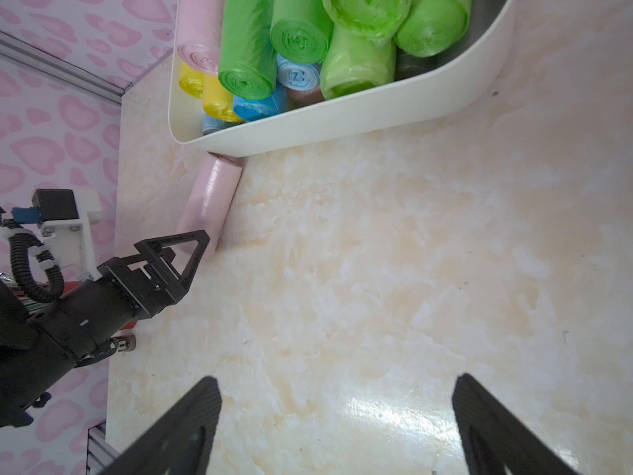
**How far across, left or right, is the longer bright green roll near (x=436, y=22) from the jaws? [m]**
0.06 m right

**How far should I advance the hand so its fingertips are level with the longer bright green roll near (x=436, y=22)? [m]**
Roughly 0.14 m

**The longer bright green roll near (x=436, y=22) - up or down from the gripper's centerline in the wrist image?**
Up

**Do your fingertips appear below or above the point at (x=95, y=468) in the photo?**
Above

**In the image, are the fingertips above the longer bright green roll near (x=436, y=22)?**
No

